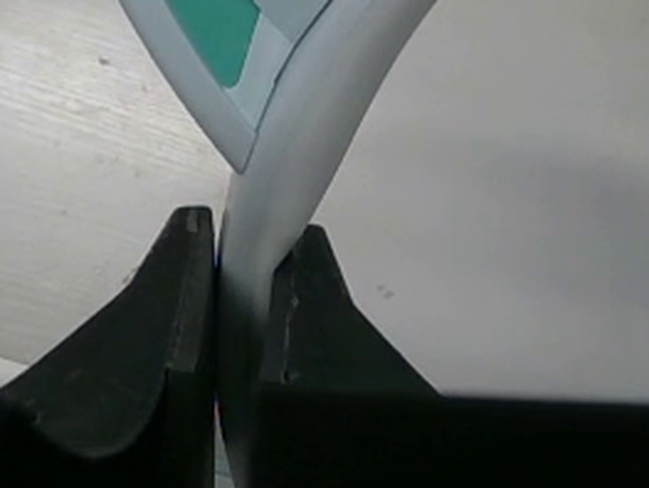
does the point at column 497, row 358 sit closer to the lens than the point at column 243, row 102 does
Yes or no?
No.

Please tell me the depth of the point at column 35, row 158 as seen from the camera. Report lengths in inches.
Roughly 19.5 inches from the viewpoint.

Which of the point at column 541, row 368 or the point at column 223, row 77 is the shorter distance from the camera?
The point at column 223, row 77 is nearer the lens.

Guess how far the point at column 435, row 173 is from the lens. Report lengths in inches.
Roughly 20.1 inches from the viewpoint.

